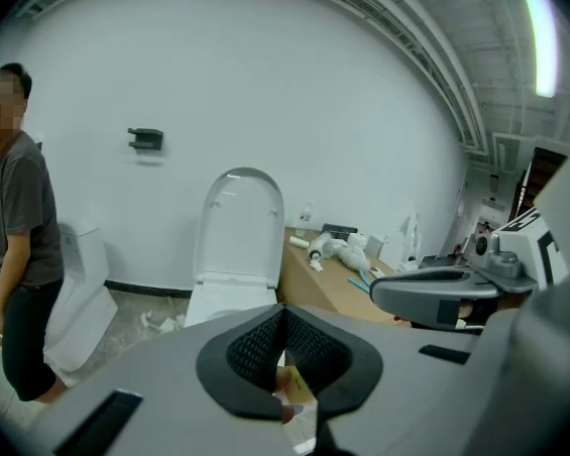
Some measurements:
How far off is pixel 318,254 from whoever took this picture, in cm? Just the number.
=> 65.6
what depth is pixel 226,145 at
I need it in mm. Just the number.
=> 734
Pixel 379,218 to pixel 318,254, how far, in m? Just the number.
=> 1.022
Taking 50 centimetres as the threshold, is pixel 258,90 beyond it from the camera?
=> yes
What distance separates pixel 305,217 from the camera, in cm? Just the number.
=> 90.6
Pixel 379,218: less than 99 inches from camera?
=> yes
